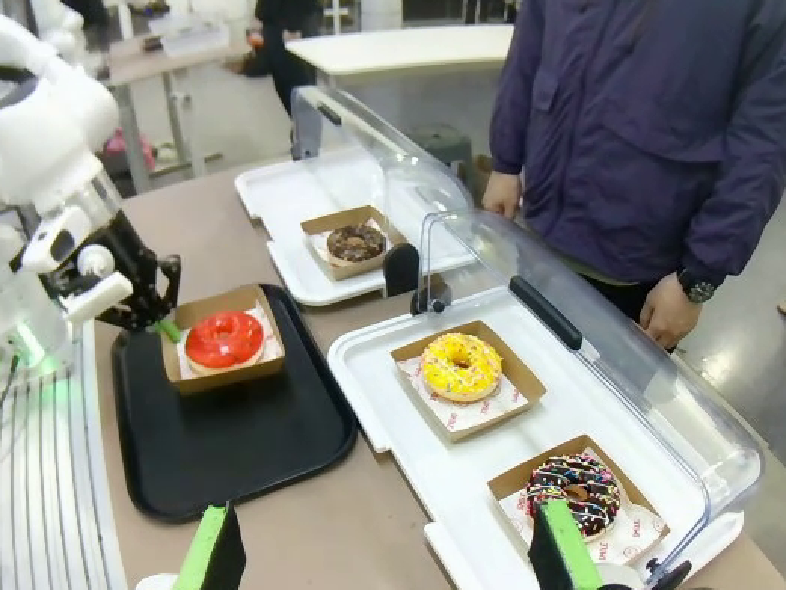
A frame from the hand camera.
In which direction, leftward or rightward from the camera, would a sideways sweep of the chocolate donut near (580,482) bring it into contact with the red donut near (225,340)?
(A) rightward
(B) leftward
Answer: (B)
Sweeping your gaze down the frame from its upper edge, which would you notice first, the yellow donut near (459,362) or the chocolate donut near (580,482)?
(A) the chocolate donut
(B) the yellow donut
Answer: (B)
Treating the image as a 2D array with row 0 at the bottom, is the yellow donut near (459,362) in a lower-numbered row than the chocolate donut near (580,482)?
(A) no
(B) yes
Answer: (A)
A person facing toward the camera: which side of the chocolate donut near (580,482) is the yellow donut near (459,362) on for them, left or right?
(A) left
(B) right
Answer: (B)
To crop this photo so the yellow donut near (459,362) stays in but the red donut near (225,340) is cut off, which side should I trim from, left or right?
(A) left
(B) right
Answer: (A)
